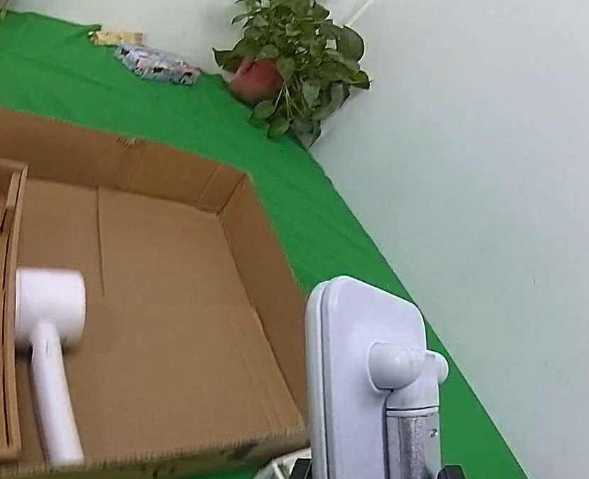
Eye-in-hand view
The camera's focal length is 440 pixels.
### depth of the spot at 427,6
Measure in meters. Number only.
0.896

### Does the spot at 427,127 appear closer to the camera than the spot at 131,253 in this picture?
No.

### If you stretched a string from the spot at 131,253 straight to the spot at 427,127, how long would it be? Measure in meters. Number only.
0.615

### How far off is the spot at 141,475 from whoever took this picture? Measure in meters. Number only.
0.234

